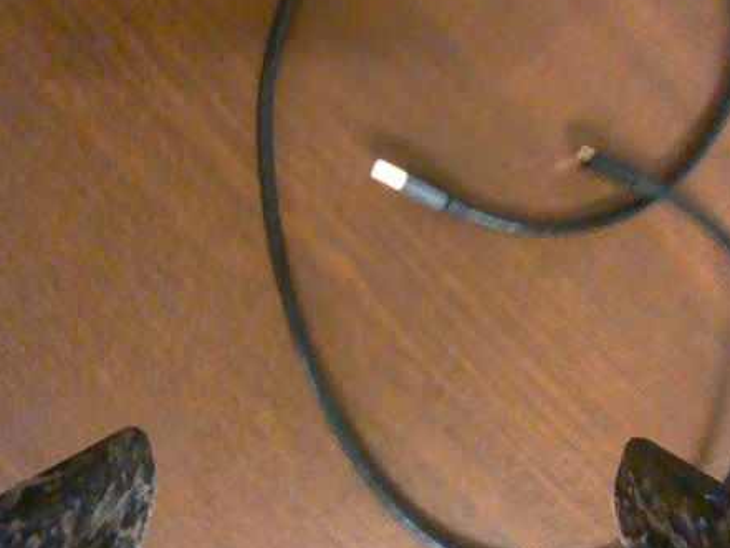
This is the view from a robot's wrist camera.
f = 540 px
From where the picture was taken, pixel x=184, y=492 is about 20 cm away.
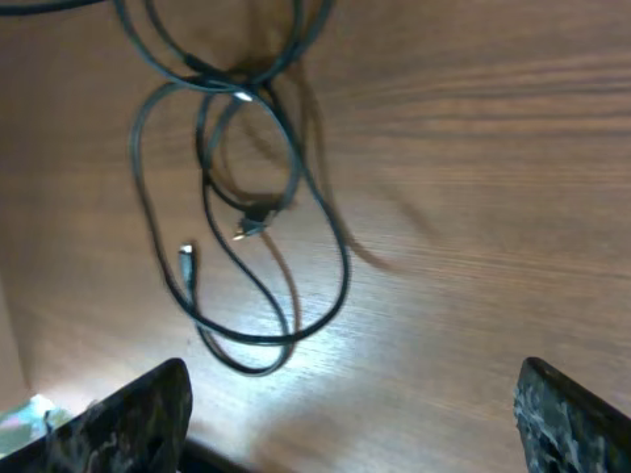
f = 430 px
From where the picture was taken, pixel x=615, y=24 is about 18 cm away.
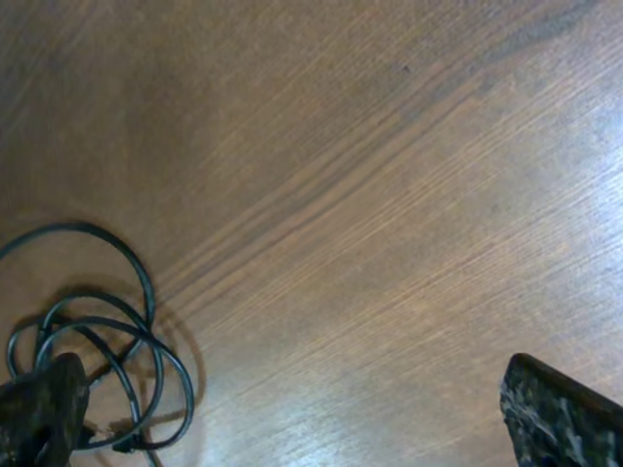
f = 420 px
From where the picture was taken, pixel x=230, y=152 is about 25 cm away.
